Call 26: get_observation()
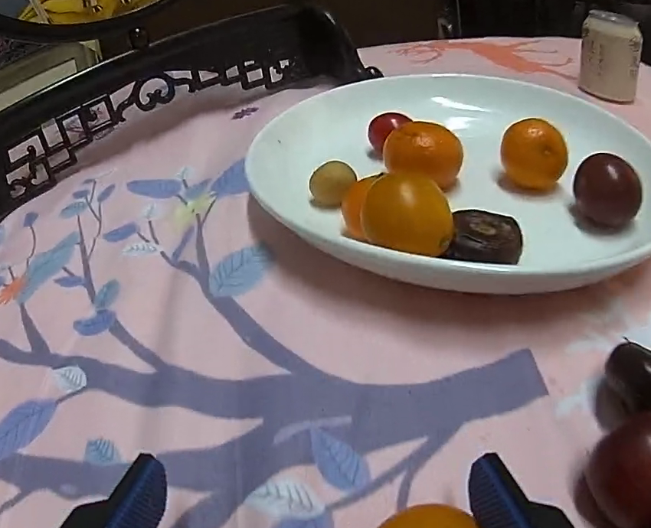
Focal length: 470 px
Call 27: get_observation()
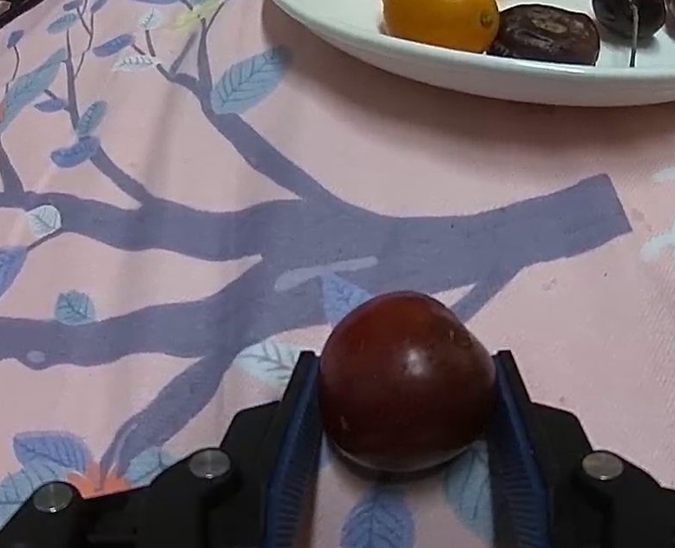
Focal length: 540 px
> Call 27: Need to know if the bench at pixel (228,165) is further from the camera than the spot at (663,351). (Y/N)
Y
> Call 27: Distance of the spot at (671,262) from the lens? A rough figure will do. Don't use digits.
thirteen centimetres
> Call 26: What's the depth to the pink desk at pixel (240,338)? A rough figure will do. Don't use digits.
twenty centimetres
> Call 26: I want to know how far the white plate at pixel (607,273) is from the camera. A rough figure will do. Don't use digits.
seventeen centimetres
